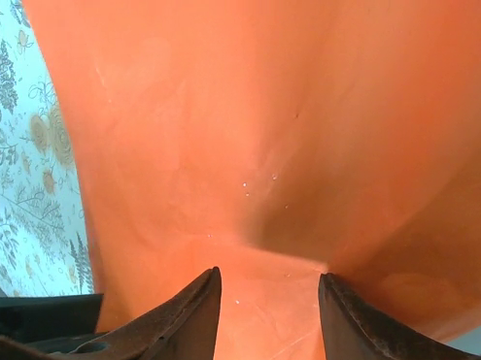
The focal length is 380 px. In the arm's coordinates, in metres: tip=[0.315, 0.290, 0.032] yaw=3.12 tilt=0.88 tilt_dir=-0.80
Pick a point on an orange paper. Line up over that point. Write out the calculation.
Orange paper: at (391, 143)
Going straight down, the gripper lands at: (284, 272)
Offset right in the picture ≈ 0.041 m
Offset up in the picture ≈ 0.054 m
Picture right, in the arm's axes = (cos(yaw), sin(yaw)) = (cos(3.12), sin(3.12)) = (-1.000, 0.022)
Picture up, in the arm's axes = (-sin(yaw), cos(yaw)) = (-0.022, -1.000)
Move = offset right · picture right + offset up · picture up = 0.041 · (-1.000, 0.022) + 0.054 · (-0.022, -1.000) = (-0.042, -0.053) m
Target = tip + move = (0.315, 0.290) + (-0.042, -0.053) = (0.273, 0.237) m
Length of the move = √((-0.042)² + (-0.053)²) = 0.068 m
Lined up before moving (within 0.02 m)? 0.068 ≥ 0.02, so no
